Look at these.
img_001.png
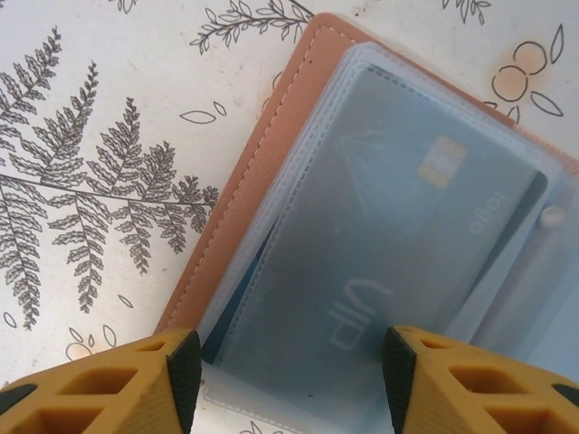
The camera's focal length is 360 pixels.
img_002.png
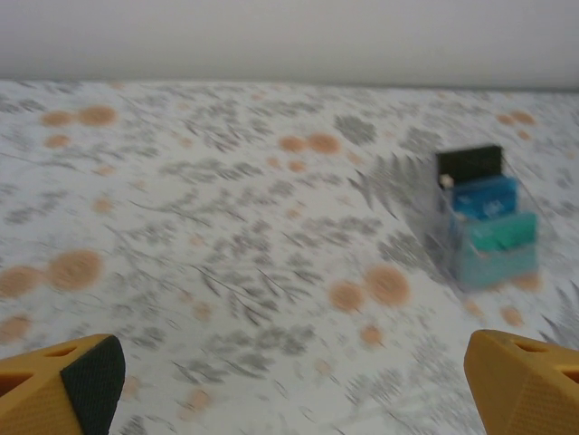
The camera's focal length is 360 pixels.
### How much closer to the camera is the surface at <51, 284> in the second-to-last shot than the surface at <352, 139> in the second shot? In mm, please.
349 mm.

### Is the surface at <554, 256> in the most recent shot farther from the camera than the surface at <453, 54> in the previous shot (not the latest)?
Yes.

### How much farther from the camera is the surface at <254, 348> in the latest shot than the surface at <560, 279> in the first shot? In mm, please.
164 mm.

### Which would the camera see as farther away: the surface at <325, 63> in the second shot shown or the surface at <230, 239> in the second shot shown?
The surface at <325, 63> in the second shot shown.

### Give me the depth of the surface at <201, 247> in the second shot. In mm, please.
313 mm.

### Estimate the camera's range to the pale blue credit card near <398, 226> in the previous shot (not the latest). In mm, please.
92 mm.

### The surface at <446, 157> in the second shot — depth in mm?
334 mm.

